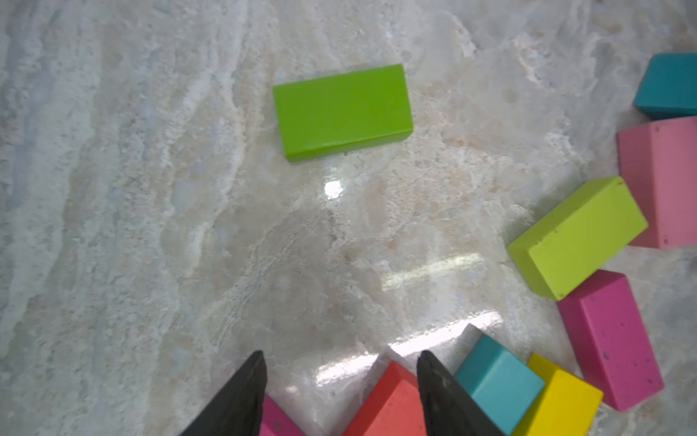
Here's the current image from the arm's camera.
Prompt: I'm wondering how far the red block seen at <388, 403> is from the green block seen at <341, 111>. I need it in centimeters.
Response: 12.8 cm

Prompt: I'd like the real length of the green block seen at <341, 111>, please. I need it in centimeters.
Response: 5.9 cm

